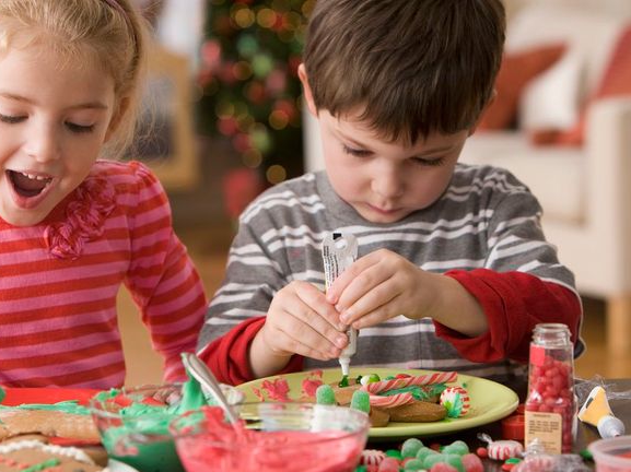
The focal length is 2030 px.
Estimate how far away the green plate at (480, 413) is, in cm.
163.2
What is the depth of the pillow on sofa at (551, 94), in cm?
493.4
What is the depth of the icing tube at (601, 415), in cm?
158.8
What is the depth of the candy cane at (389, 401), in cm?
158.7
